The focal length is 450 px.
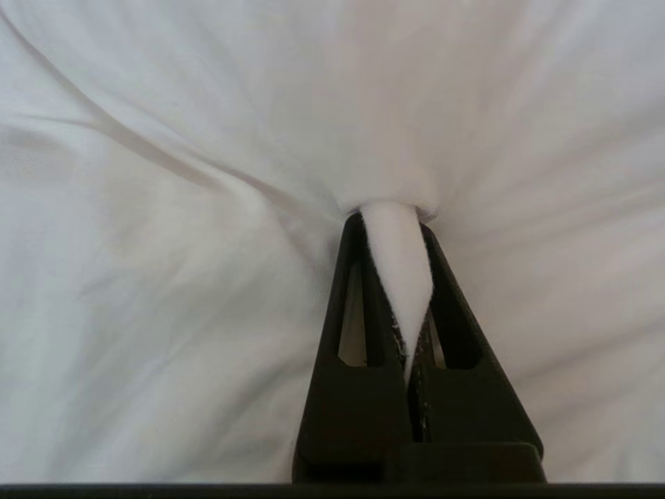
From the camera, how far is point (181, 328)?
14.6 centimetres

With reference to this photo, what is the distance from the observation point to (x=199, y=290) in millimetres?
149

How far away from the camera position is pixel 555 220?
13.2 cm

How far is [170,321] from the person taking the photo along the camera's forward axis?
0.147 m
